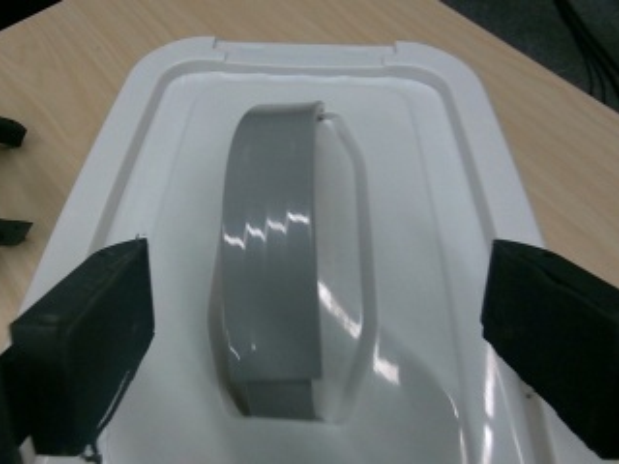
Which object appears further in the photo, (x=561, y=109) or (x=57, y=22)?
(x=57, y=22)

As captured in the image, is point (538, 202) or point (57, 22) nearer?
point (538, 202)

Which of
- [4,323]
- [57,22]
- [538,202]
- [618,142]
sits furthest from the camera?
[57,22]

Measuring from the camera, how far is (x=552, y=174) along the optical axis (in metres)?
0.344

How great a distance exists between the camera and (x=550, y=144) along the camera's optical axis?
0.358 m

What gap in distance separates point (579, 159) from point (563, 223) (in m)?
0.065

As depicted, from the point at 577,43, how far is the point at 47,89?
4.936ft

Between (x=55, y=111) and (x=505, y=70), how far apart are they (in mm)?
407

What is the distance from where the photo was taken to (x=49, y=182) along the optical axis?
32.4 centimetres

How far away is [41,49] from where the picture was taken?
0.390 meters

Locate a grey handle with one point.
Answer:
[273, 261]

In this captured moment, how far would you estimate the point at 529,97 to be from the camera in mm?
380

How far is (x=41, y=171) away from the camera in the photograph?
1.077 ft

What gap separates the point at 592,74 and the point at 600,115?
1.135 metres

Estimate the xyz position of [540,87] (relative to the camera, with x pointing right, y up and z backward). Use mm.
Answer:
(204, 128, -386)

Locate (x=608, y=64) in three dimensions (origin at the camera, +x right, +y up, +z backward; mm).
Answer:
(881, 496, -1301)

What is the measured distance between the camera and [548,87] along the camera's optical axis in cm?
38.6

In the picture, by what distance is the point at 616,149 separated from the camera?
35.9 centimetres
